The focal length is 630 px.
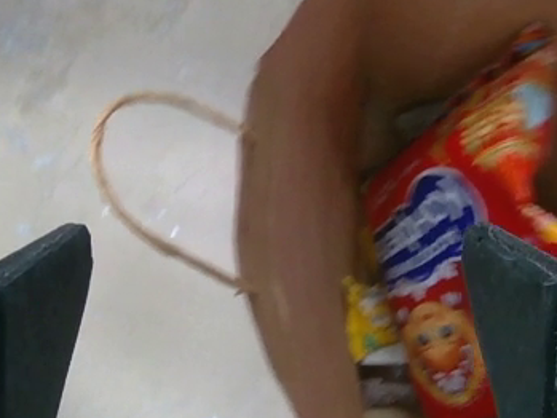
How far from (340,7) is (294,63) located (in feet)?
0.14

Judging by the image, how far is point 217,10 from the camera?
2.029 ft

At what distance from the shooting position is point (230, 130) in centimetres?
58.4

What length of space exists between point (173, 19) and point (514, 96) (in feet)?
1.25

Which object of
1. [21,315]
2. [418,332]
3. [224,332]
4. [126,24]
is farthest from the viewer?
[126,24]

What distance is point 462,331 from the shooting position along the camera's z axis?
0.41 meters

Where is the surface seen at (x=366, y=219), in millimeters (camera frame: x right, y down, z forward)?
(70, 8, 501)

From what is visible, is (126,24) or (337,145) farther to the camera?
(126,24)

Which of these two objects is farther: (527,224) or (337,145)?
(337,145)

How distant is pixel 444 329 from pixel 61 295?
1.087ft

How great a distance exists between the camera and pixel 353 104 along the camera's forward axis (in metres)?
0.46

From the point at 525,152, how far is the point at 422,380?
0.593ft

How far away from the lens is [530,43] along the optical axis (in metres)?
0.38

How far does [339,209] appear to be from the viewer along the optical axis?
456 millimetres

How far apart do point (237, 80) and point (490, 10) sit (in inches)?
11.76

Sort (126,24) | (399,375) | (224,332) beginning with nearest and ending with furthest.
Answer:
(399,375)
(224,332)
(126,24)

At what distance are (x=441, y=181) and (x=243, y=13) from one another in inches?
12.14

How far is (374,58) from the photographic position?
430 mm

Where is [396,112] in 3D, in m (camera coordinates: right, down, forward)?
(0.098, -0.080, 0.517)

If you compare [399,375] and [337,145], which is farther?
[399,375]

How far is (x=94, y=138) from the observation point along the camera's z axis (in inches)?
23.46

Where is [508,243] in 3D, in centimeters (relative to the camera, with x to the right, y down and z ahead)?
(4.7, 0.7, 12.9)

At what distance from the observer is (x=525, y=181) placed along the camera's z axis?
341 mm
